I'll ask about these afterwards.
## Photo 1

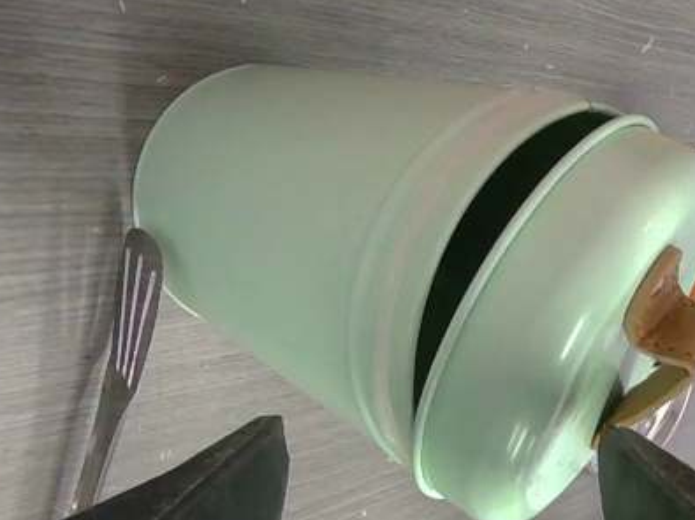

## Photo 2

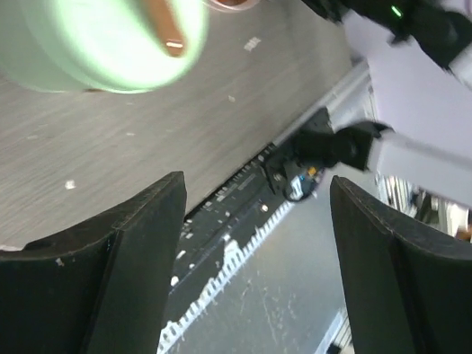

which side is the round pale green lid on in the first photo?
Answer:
right
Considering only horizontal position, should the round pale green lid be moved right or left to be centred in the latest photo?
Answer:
right
